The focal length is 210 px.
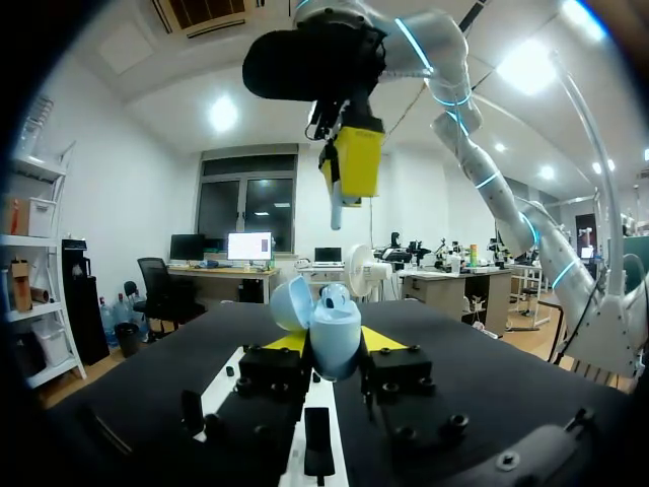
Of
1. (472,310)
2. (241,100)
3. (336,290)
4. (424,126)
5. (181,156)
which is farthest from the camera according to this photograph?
(181,156)

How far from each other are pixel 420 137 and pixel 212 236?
316.8 centimetres

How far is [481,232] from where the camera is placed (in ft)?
9.311

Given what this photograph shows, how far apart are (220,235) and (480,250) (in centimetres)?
398.7

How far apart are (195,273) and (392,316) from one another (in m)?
1.913

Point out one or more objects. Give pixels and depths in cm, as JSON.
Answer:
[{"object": "case", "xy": [337, 333], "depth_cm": 9.1}]

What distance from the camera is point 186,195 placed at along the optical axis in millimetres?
2623

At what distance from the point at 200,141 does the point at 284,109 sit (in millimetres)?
1393

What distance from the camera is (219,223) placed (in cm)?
280.7

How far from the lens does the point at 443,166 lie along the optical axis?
282.1 centimetres

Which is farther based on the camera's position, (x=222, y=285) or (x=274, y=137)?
(x=274, y=137)

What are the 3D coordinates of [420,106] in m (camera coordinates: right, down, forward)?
(0.887, -1.462, 1.710)

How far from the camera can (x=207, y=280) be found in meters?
2.223

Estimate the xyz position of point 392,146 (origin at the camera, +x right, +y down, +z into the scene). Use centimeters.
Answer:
(83.1, -143.3, 269.7)

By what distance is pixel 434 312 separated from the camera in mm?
540

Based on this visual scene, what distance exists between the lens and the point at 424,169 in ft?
8.844

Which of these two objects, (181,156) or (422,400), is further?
(181,156)

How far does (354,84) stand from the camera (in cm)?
11.3
